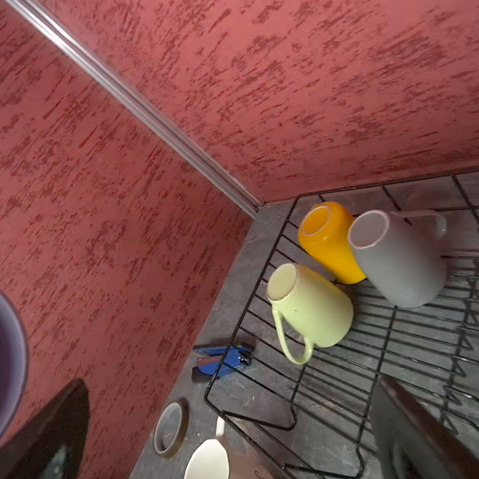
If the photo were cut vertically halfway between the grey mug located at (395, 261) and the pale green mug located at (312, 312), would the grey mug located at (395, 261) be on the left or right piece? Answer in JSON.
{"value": "right"}
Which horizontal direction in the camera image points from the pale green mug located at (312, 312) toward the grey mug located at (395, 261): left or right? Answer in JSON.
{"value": "right"}
